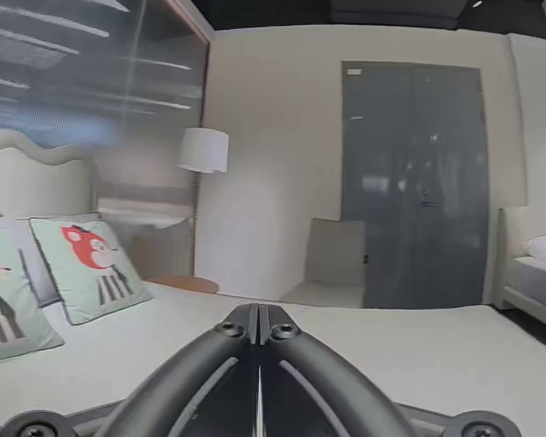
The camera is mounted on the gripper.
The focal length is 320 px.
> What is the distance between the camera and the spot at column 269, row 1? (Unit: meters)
2.876 m
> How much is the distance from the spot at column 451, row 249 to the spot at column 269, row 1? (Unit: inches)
123.6 in
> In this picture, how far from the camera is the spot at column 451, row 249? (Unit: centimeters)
266.5 cm
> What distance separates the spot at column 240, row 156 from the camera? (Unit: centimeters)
298.6 cm
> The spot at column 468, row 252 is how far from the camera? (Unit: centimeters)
263.2 cm
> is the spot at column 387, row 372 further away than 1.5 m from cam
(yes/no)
No
